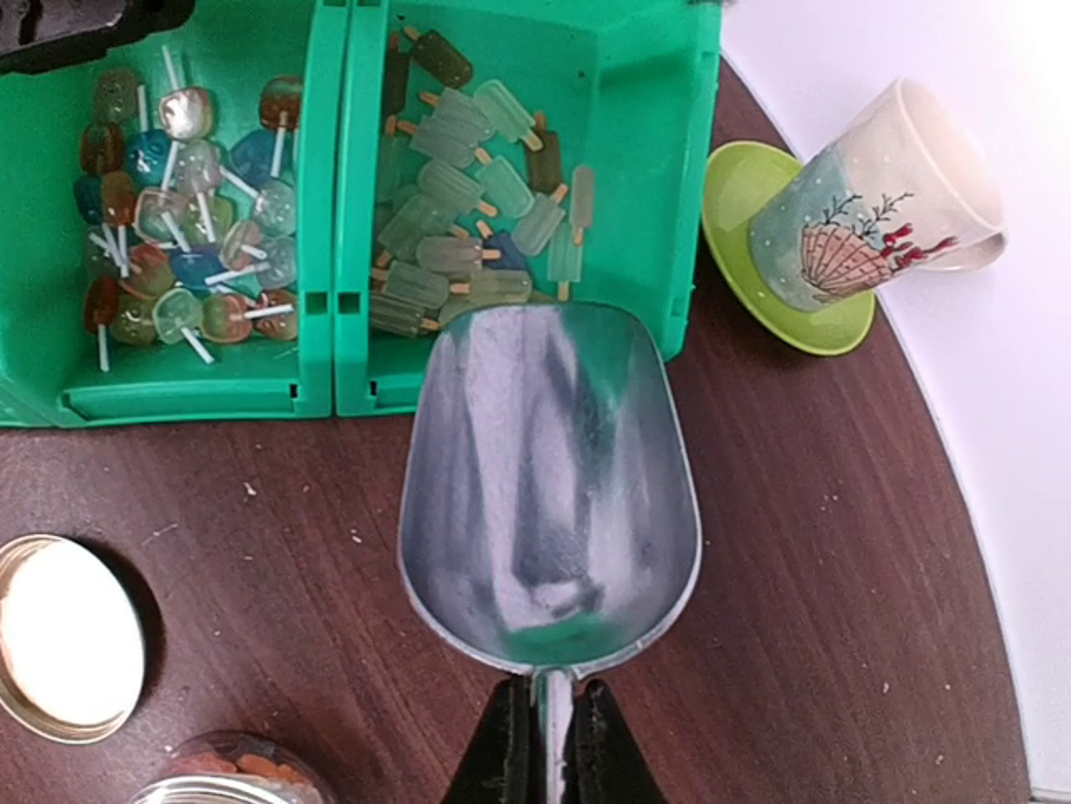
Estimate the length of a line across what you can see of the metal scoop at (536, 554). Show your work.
Physical size ≈ 5.4 cm
Opposite edges: (400, 554), (700, 554)
Size in the image = 700 − 400 = 300 px
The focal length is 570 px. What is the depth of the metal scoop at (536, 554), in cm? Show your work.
Depth = focal length × physical size / size in the image = 570 × 5.4 / 300 = 10.3 cm
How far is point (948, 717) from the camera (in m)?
0.304
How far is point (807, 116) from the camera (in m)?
0.381
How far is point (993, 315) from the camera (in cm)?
31.4
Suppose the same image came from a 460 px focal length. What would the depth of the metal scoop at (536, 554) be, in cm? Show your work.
Depth = focal length × physical size / size in the image = 460 × 5.4 / 300 = 8.3 cm
